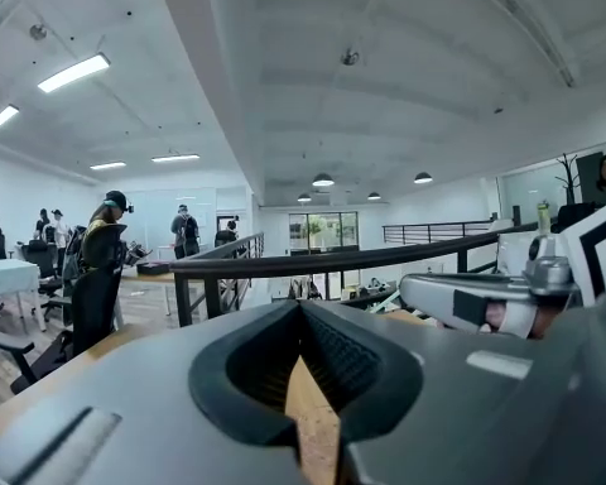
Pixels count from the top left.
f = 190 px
how far away is the spot at pixel (368, 188) from the camera in this shot
A rough figure will do.
In this image, the depth of the spot at pixel (368, 188) is roughly 7.3 m.
If I'm looking through this camera, how far away is the spot at pixel (346, 116)? A rough figure will do.
By my estimate, the spot at pixel (346, 116) is 3.8 m from the camera.
distance from camera to the spot at pixel (415, 118)? A rough figure will do.
The image puts the spot at pixel (415, 118) at a depth of 3.6 m.
Roughly how far is the spot at pixel (346, 116) from the spot at pixel (415, 118) in the actual scene? A rough figure will do.
In the real scene, the spot at pixel (346, 116) and the spot at pixel (415, 118) are separated by 1.8 m, point to point.
